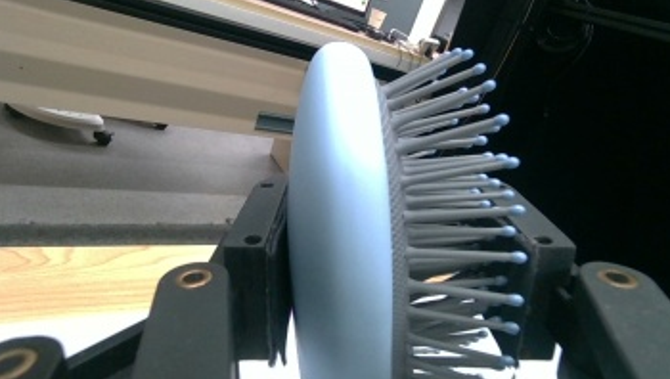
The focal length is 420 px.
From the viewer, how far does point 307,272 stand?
0.257ft

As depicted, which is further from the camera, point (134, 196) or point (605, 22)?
point (134, 196)

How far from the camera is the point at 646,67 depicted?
1.081 meters

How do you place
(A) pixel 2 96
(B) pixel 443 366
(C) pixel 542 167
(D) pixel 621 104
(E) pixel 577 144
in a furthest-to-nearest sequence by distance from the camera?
(C) pixel 542 167, (E) pixel 577 144, (D) pixel 621 104, (A) pixel 2 96, (B) pixel 443 366

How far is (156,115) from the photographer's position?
49.51 inches

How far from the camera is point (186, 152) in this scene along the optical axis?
72.90 inches

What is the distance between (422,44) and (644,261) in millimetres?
1016

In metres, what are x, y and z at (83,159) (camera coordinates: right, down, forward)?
(-0.929, -0.110, 1.520)

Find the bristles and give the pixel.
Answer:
(452, 192)

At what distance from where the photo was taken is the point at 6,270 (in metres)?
0.292

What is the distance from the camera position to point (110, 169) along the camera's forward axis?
5.016 feet

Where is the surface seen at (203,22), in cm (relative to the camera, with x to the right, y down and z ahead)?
(-27.4, -35.0, 85.7)

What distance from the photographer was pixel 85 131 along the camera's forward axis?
1666 mm

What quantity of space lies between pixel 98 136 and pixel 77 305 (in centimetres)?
156.5

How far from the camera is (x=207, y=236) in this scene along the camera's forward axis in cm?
139.6

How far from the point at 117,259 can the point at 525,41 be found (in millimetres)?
1290

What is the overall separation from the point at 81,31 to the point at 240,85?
0.442 m

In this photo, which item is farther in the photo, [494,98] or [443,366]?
[494,98]
